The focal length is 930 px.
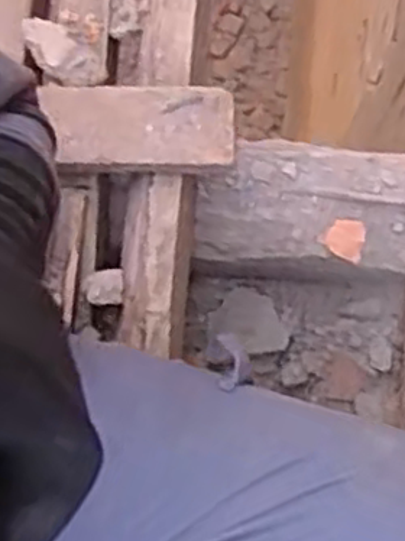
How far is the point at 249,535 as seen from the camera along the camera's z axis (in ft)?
1.727

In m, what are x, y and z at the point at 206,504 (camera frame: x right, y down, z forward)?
(0.002, 0.134, 0.528)

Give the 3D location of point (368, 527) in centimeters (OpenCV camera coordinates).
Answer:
(9.4, 14.5, 52.0)

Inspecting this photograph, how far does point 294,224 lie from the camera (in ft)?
2.401

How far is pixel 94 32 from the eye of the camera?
70.8cm

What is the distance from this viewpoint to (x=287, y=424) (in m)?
0.547

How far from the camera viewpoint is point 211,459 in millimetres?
532

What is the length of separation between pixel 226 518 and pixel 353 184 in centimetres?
30.8

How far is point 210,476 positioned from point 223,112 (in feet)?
0.868

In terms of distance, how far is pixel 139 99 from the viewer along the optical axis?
666 mm

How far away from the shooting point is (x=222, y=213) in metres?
0.739

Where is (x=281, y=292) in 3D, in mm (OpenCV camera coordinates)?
(70, 20, 824)

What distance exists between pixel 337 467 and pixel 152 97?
29.7 centimetres

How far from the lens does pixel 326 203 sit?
28.59 inches

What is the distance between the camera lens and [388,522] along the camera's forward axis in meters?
0.521

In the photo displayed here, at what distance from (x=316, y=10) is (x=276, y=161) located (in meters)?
1.344

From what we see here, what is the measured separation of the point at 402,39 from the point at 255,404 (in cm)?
94.4

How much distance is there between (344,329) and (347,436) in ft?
0.923
